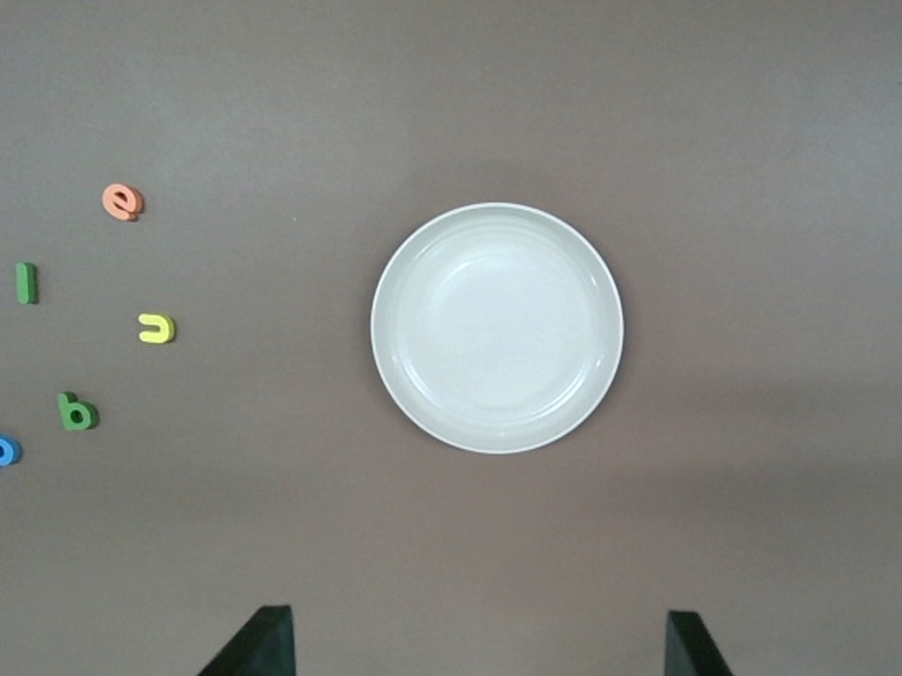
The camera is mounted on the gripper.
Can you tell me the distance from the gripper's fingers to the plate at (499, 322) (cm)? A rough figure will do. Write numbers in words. thirty-seven centimetres
